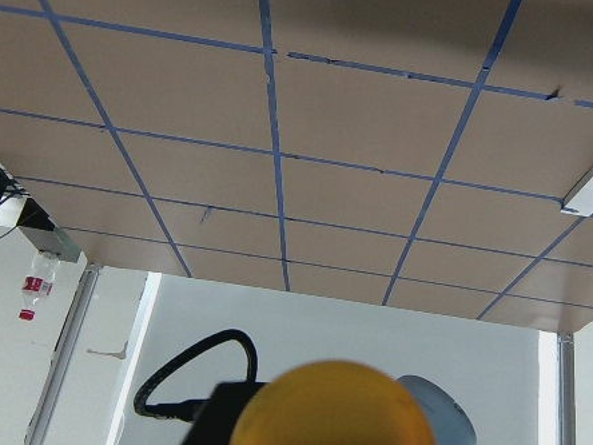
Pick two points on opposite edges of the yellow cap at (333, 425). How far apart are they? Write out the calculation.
Physical size ≈ 3.7 cm
Opposite edges: (237, 425), (428, 425)
Apparent size = 428 - 237 = 191 px
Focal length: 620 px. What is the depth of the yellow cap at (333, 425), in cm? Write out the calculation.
Distance from the camera = focal length · physical size / apparent size = 620 · 3.7 / 191 = 12.0 cm
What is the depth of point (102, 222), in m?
1.231
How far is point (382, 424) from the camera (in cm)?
11.6
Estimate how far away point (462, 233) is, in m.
1.074
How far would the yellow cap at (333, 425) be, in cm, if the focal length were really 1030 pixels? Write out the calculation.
Distance from the camera = focal length · physical size / apparent size = 1030 · 3.7 / 191 = 20.0 cm
